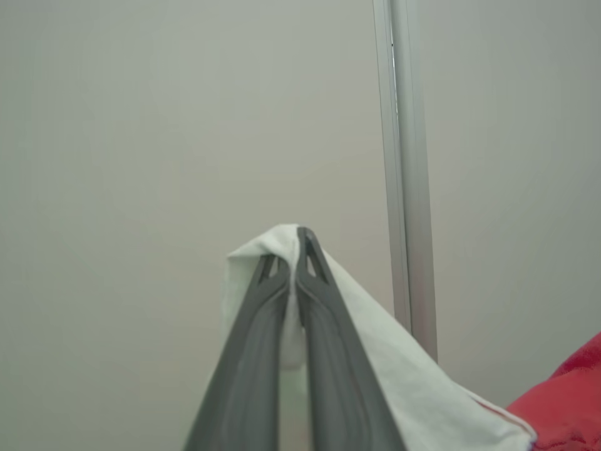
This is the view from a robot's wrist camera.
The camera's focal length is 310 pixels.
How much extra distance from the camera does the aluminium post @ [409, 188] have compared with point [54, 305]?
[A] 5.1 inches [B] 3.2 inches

[A]

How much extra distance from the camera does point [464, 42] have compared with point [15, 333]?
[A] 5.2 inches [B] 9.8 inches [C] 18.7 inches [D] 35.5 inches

[A]

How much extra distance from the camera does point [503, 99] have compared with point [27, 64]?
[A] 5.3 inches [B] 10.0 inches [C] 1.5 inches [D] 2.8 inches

[A]

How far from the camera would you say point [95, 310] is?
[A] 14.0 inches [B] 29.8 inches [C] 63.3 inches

[A]

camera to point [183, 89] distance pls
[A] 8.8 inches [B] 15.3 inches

[B]

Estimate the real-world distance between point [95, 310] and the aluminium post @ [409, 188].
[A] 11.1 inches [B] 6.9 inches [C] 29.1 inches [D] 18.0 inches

[D]

